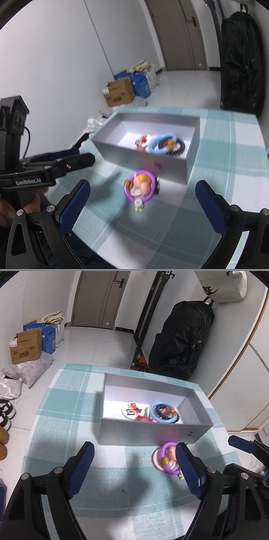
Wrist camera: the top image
I wonder if the grey box at pixel [146, 155] is further away from the camera than pixel [100, 113].
(A) Yes
(B) No
(B)
How far back from the lens is pixel [200, 68]?
(A) 120.8 cm
(B) 75.8 cm
(C) 192.5 cm
(C)
Pixel [207, 119] and the checked cloth at pixel [222, 165]: which is further from the camera?
(A) pixel [207, 119]
(B) the checked cloth at pixel [222, 165]
(A)
Is pixel [147, 134] in front of pixel [143, 168], as seen from the camera?
(A) Yes
(B) No
(B)
What is the distance between the camera and pixel [164, 52]?
(A) 844.9 cm
(B) 420.2 cm
(C) 1698.6 cm
(D) 209.0 cm
(D)
Give me the range from the camera to pixel [226, 173].
(A) 15.5 cm
(B) 7.7 cm
(A)
In three-dimensional space, how far apart are the checked cloth at pixel [222, 165] and the grey box at pixel [146, 155]?
(A) 19.3 cm
(B) 13.1 cm
(B)
